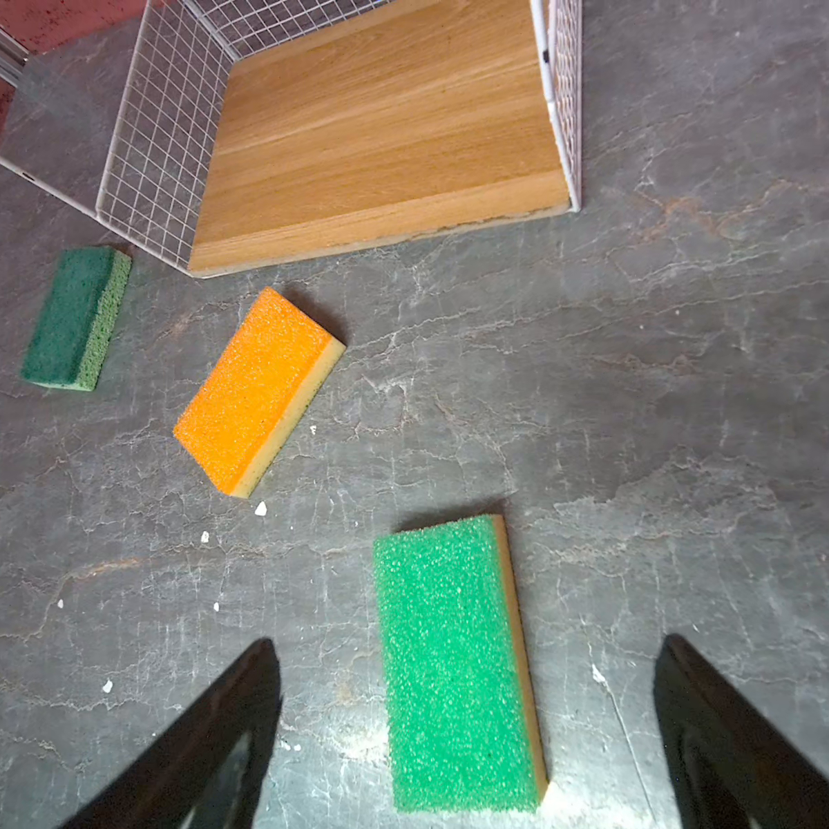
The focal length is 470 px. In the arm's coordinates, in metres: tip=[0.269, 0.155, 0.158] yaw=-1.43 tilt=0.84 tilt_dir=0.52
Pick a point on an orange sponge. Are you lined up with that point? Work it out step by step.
Orange sponge: pixel (277, 360)
Going straight down, the gripper lands at: (569, 601)
Offset right in the picture ≈ -0.171 m
Offset up in the picture ≈ 0.132 m
Picture right, in the arm's axes = (cos(yaw), sin(yaw)) = (cos(-1.43), sin(-1.43)) = (0.140, -0.990)
Picture up, in the arm's axes = (-sin(yaw), cos(yaw)) = (0.990, 0.140)
Move = offset right × picture right + offset up × picture up = -0.171 × (0.140, -0.990) + 0.132 × (0.990, 0.140) = (0.107, 0.188) m
Target = tip + move = (0.269, 0.155) + (0.107, 0.188) = (0.376, 0.343) m
Length of the move = √(0.107² + 0.188²) = 0.216 m
Lined up (within 0.02 m)? 0.216 ≥ 0.02, so no
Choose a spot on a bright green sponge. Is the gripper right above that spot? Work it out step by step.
Bright green sponge: pixel (465, 744)
Going straight down, the gripper lands at: (569, 601)
Offset right in the picture ≈ -0.047 m
Offset up in the picture ≈ -0.056 m
Picture right, in the arm's axes = (cos(yaw), sin(yaw)) = (cos(-1.43), sin(-1.43)) = (0.140, -0.990)
Picture up, in the arm's axes = (-sin(yaw), cos(yaw)) = (0.990, 0.140)
Move = offset right × picture right + offset up × picture up = -0.047 × (0.140, -0.990) + (-0.056) × (0.990, 0.140) = (-0.062, 0.039) m
Target = tip + move = (0.269, 0.155) + (-0.062, 0.039) = (0.207, 0.194) m
Length of the move = √((-0.062)² + 0.039²) = 0.073 m
Lined up (within 0.02 m)? 0.073 ≥ 0.02, so no
